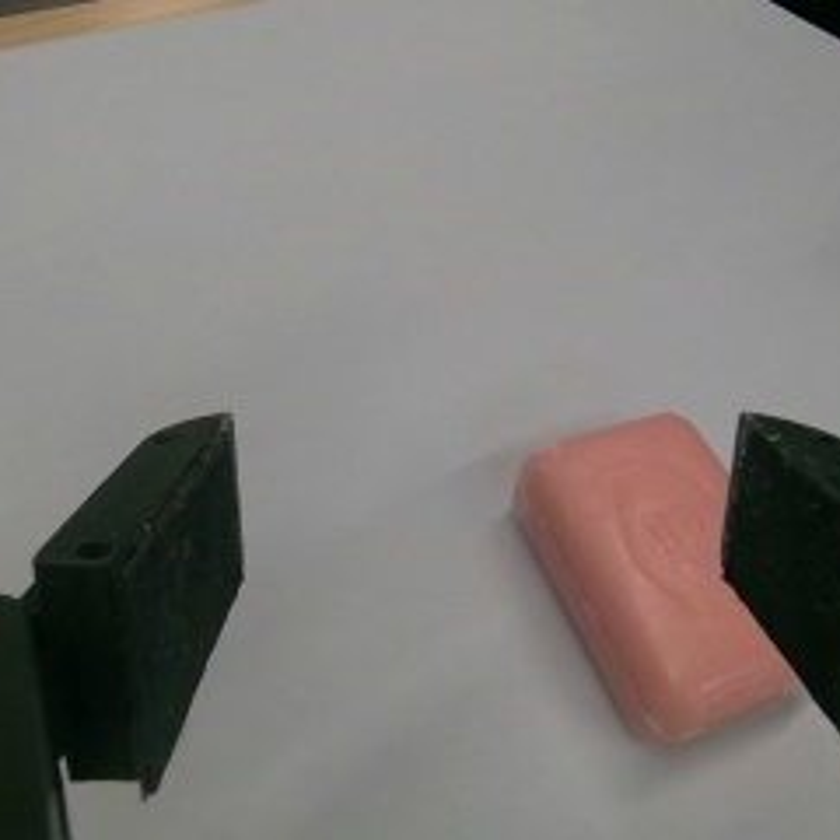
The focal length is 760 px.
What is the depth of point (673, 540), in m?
0.184
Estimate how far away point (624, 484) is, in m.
0.193
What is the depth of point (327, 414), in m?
0.233
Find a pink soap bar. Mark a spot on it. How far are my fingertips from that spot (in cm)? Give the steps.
Where the fingertips would meet: at (467, 470), depth ~ 11.4 cm
Pink soap bar: at (621, 491), depth ~ 19.2 cm
Forward = object depth - fingertip depth = 19.2 - 11.4 = 7.8 cm
Right of the fingertips ~ 4.5 cm
Down from the fingertips ~ 1.0 cm
Straight-line distance = sqrt(forward**2 + right**2 + down**2) = sqrt(7.8**2 + 4.5**2 + 1.0**2) = 9.1 cm
